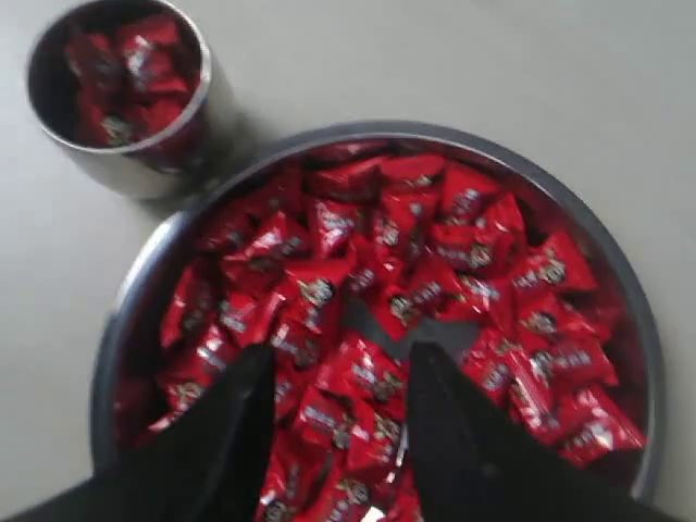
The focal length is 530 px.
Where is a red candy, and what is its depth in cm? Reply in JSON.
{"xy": [470, 189], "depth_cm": 24.9}
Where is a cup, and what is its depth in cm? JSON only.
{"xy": [156, 168], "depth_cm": 20.7}
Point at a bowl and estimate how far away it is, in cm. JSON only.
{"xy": [128, 353], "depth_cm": 22.1}
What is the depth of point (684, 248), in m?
0.277
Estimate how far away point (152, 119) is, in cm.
20.6
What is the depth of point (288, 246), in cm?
23.6
